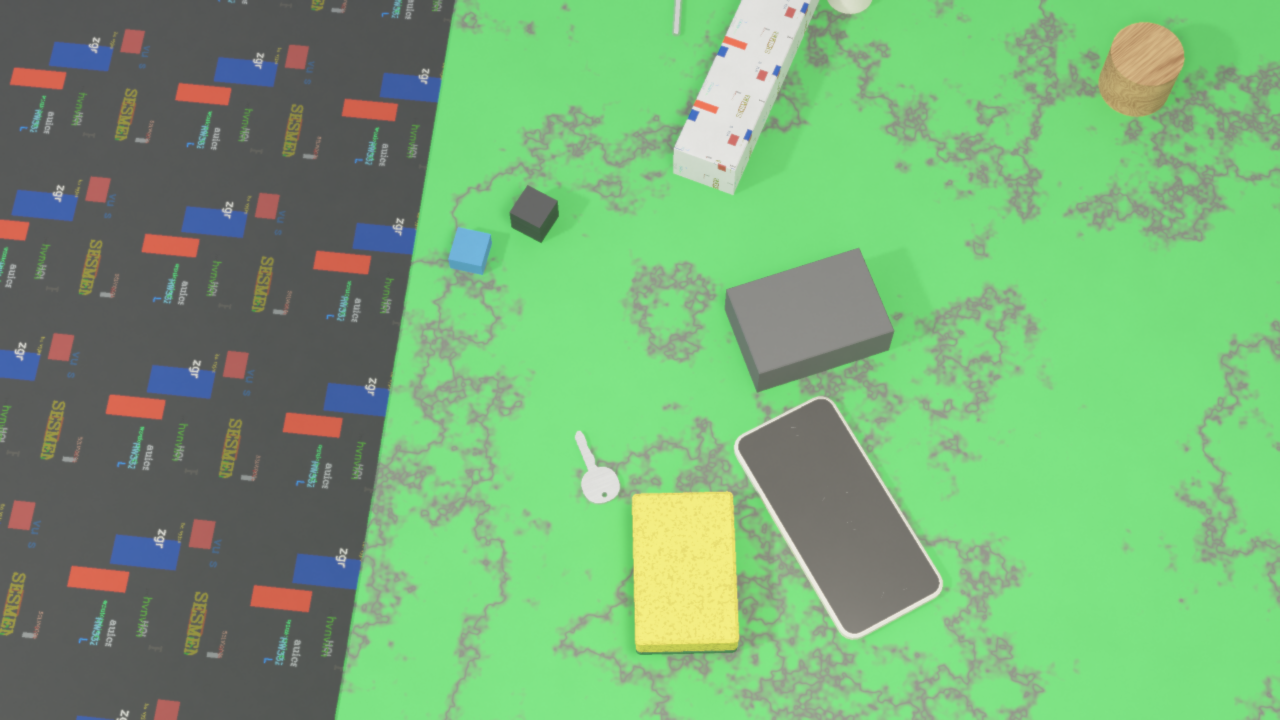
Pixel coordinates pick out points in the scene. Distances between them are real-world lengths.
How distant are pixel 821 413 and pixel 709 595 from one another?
0.151 metres

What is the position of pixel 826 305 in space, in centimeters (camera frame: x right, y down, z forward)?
(12.3, -3.6, 136.1)

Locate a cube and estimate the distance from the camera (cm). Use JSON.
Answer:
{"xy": [534, 214], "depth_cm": 139.9}

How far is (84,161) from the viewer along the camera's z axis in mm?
2235

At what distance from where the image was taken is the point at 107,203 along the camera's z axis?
87.22 inches

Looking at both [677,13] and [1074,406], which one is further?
[677,13]

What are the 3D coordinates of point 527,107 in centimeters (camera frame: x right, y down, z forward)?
(-7.9, -17.8, 145.8)

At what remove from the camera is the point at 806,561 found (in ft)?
4.338

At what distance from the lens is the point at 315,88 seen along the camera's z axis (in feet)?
7.440

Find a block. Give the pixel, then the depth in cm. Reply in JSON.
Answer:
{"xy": [470, 251], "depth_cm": 140.0}

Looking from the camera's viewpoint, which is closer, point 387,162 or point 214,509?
point 214,509

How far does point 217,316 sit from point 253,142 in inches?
8.15

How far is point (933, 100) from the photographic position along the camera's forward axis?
145.9cm

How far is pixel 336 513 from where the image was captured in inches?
81.97

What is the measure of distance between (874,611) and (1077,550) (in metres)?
0.140

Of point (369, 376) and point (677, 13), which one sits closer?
point (677, 13)

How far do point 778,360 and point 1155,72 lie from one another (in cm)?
33.6

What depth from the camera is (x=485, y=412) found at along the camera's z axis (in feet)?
4.497

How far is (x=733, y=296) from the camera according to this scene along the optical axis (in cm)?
136.4
